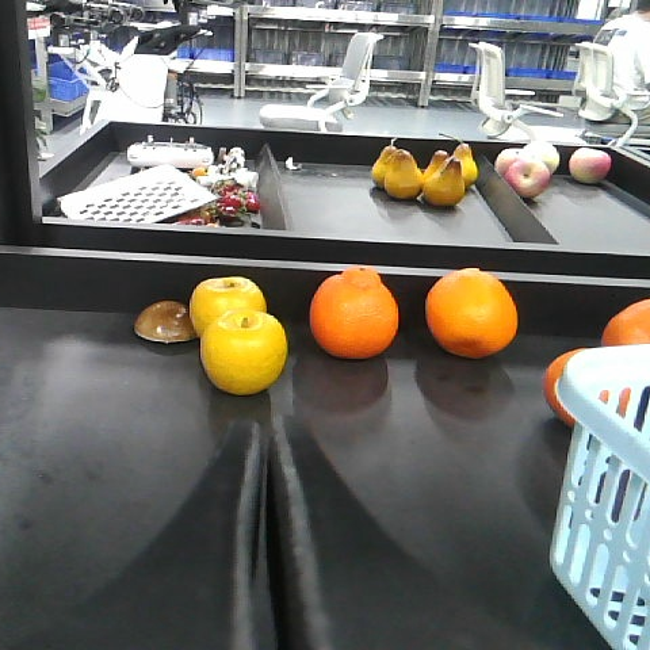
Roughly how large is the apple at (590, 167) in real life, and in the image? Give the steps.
Physical span ≈ 7.6 cm
Edge pixels: (590, 148), (590, 183)
Apparent span = 183 - 148 = 35 px
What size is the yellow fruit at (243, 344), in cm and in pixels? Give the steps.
Physical span ≈ 8.4 cm
Edge pixels: (243, 309), (243, 394)
Apparent span = 394 - 309 = 85 px
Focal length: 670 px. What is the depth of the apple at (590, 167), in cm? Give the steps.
Depth = focal length · physical span / apparent span = 670 · 7.6 / 35 = 145.5 cm
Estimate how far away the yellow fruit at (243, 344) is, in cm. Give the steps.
Depth = focal length · physical span / apparent span = 670 · 8.4 / 85 = 66.2 cm
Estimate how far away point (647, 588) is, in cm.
36.3
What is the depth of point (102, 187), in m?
1.168
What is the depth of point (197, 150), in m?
1.359
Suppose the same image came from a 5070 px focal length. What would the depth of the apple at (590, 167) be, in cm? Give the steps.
Depth = focal length · physical span / apparent span = 5070 · 7.6 / 35 = 1100.9 cm
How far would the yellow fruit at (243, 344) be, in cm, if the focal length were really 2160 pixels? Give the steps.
Depth = focal length · physical span / apparent span = 2160 · 8.4 / 85 = 213.5 cm
